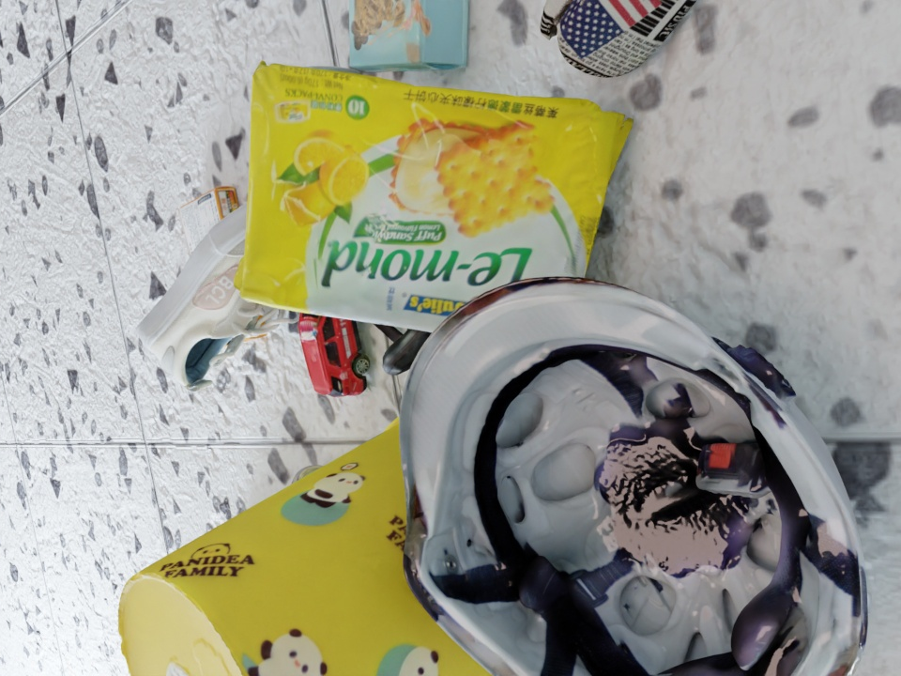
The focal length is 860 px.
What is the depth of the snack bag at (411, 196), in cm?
55.7
